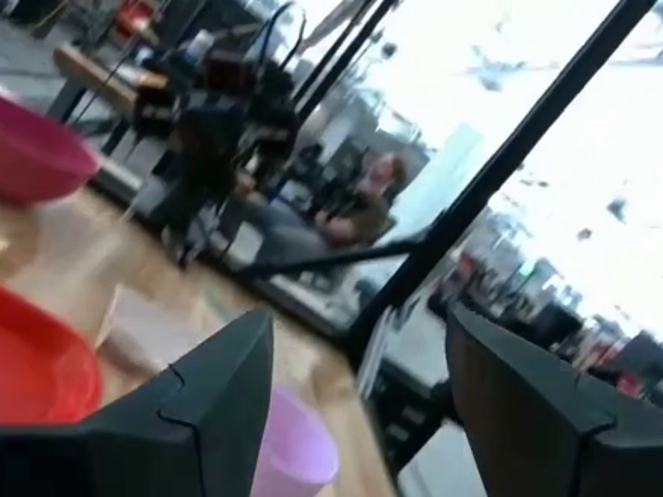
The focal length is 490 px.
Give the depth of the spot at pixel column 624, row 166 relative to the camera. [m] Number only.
3.16
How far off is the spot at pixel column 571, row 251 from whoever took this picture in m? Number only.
3.44
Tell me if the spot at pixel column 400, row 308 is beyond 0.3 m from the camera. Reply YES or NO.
YES.
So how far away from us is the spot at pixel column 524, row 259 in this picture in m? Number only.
3.51
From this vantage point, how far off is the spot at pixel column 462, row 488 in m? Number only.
3.14
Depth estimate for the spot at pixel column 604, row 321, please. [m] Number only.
3.41
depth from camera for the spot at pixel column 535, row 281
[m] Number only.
3.51
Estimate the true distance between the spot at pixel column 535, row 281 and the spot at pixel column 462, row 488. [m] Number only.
1.49
